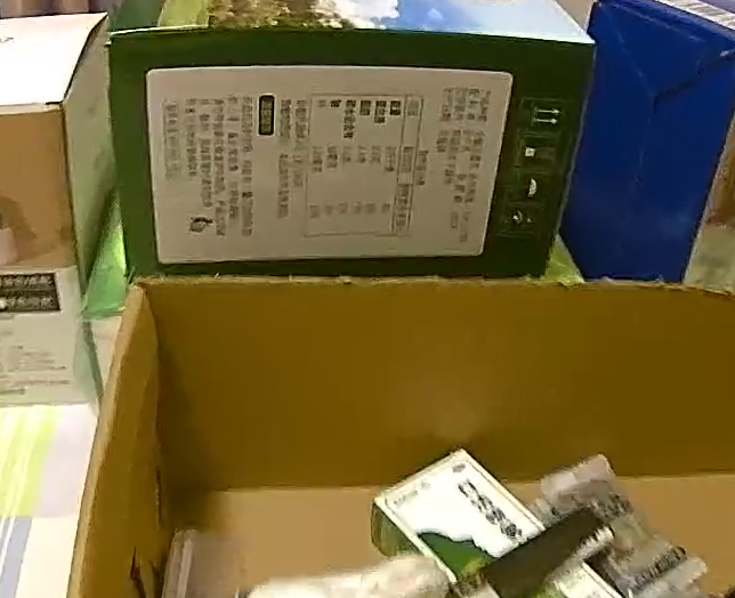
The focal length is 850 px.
(1) The surface at 544,164 is how far from the camera?
(A) 623 millimeters (B) 378 millimeters (C) 229 millimeters
Solution: B
(2) In this image, which is closer: the surface at 148,512 or the surface at 368,534?
(A) the surface at 148,512 (B) the surface at 368,534
Solution: A
(3) What depth would a depth sensor at the camera report for the surface at 206,504?
(A) 413 millimeters (B) 605 millimeters (C) 282 millimeters
Solution: A
(4) Is the surface at 71,259 at less than 800 millimeters from the camera?
(A) No (B) Yes
Solution: B
(5) How far does the camera sit from the surface at 505,186?
(A) 574 millimeters (B) 382 millimeters
Solution: B
(6) Depth reading at the surface at 128,150?
(A) 172 millimeters (B) 353 millimeters
Solution: B
